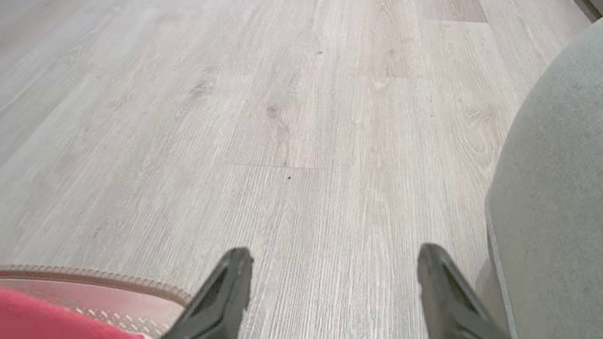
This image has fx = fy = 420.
Camera-to-surface at (519,266) range?
[A] 3.7 inches
[B] 7.1 inches
[C] 14.0 inches
[D] 1.9 inches
Answer:
[C]
How far from the camera would you say the surface at (86,149) is?
[A] 30.4 inches
[B] 17.2 inches
Answer:
[A]
How far is it from the surface at (257,154) over to the surface at (86,149)?
[A] 12.0 inches
[B] 24.7 inches
Answer:
[A]
In this photo, does the surface at (599,0) lie less than 19 inches from the point the shot was taken from?
[A] Yes
[B] No
Answer:
[B]
